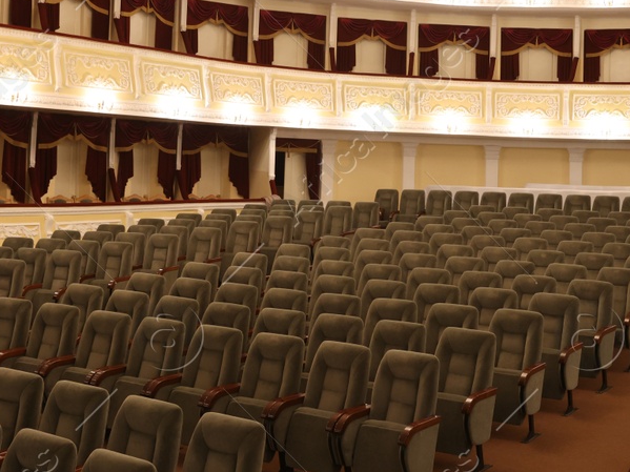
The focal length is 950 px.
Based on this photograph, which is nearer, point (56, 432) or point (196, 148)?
point (56, 432)

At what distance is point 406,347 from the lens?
5.51 meters

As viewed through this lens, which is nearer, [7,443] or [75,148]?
[7,443]

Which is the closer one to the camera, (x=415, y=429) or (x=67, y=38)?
(x=415, y=429)

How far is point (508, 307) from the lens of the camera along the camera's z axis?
20.7 ft

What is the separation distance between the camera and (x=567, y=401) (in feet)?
19.8

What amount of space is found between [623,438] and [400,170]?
11.7m

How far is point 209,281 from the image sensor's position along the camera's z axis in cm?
698

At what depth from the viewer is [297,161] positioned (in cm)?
1616

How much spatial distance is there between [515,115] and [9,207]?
28.2 feet

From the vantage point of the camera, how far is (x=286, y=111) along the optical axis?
48.8 ft

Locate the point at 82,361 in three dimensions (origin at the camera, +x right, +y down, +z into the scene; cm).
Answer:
(-140, 74, 603)

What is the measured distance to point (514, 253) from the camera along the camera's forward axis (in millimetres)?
8560

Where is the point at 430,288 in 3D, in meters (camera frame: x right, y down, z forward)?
(0.79, 0.34, 6.48)

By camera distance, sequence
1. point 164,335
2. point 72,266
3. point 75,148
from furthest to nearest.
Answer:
point 75,148
point 72,266
point 164,335

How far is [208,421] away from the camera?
396 cm

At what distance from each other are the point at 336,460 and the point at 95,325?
78.1 inches

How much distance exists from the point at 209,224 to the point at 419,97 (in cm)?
637

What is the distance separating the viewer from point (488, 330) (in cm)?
562

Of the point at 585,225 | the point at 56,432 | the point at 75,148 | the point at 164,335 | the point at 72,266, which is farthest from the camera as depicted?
the point at 75,148

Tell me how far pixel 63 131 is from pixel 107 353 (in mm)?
7380

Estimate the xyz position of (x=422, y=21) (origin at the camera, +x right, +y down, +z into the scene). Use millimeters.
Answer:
(1957, -3909, 16942)

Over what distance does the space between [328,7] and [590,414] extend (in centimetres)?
1169
